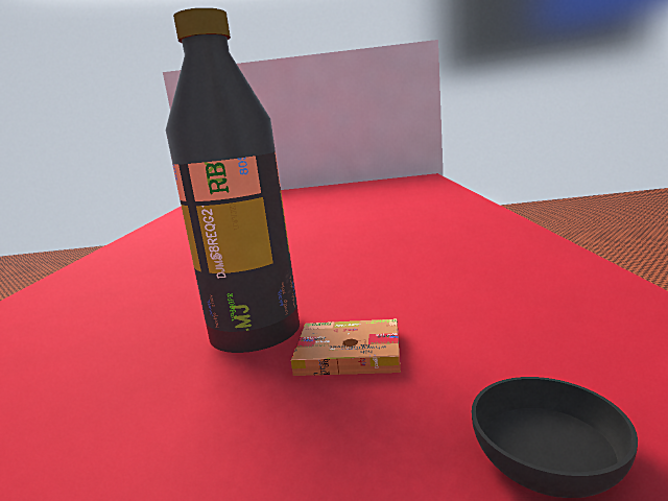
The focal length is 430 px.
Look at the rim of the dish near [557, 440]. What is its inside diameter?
5 cm
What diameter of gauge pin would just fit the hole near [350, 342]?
1 cm
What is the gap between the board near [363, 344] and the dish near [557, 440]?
5 cm
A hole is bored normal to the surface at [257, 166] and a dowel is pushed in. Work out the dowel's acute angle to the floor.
0°
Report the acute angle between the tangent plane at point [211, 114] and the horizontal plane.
65°
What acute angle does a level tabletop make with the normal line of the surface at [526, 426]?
90°
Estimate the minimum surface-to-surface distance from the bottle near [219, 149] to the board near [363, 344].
1 cm
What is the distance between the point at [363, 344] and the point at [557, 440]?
11 cm
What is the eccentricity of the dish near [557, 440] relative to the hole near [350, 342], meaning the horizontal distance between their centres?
11 cm
